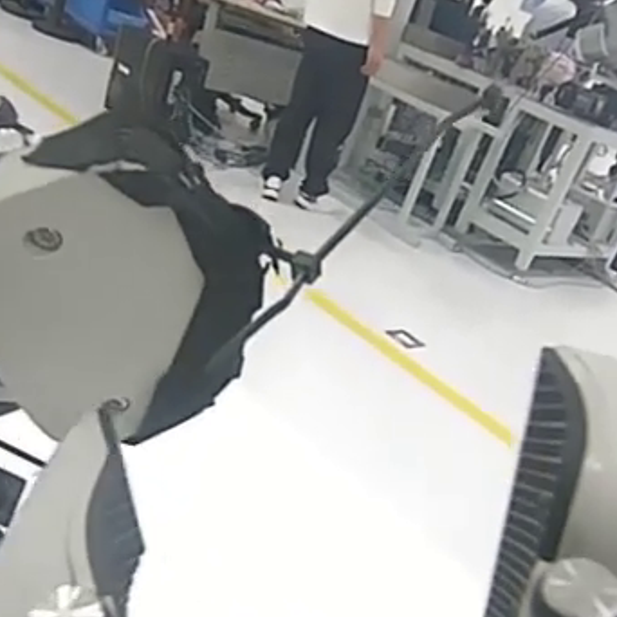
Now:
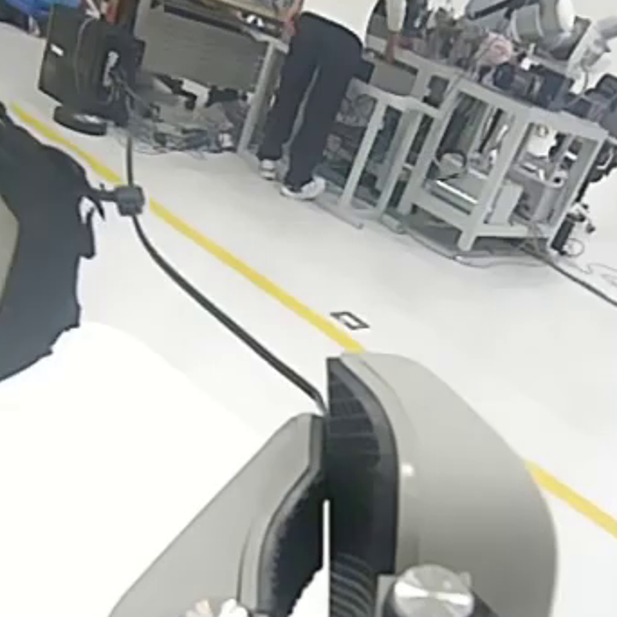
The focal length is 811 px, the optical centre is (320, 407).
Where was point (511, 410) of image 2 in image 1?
hidden
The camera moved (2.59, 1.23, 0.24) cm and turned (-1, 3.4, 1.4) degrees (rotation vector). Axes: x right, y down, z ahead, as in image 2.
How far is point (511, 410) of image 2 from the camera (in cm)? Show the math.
Match in image 1: hidden, so can't triangulate
Estimated depth ≈ 279.5 cm
